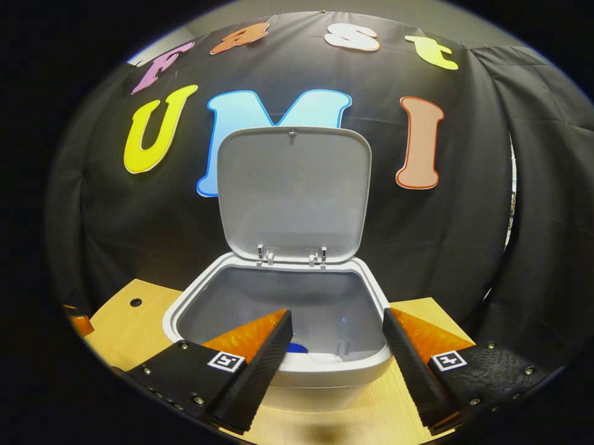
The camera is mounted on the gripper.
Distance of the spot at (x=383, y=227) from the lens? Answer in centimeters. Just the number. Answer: 46.3
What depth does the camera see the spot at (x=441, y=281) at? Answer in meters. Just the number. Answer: 0.485
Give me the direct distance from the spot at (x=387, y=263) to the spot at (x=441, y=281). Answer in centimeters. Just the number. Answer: 23.0
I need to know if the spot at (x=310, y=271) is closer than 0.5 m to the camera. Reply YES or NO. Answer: YES
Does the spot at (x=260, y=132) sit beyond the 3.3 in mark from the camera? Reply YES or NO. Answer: YES
